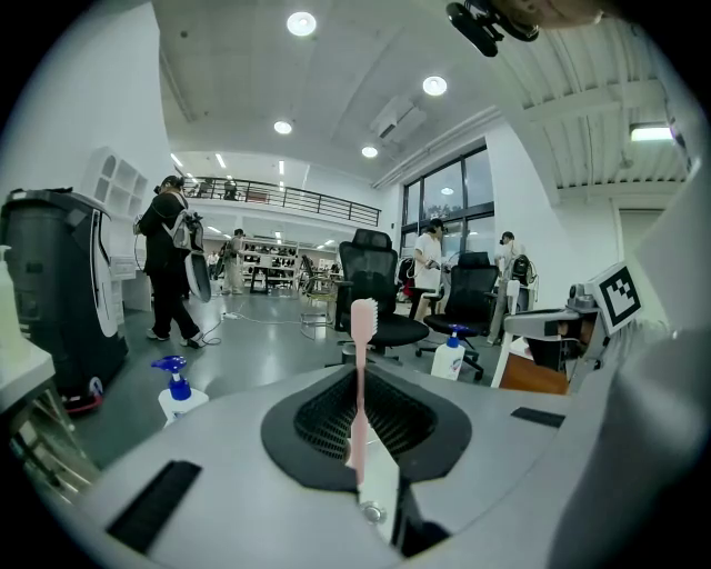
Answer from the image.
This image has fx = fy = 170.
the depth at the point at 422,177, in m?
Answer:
around 5.098m
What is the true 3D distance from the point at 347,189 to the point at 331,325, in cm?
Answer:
around 570.4cm
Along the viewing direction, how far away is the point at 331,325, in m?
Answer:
around 2.334m
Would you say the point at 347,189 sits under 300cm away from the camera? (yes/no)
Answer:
no
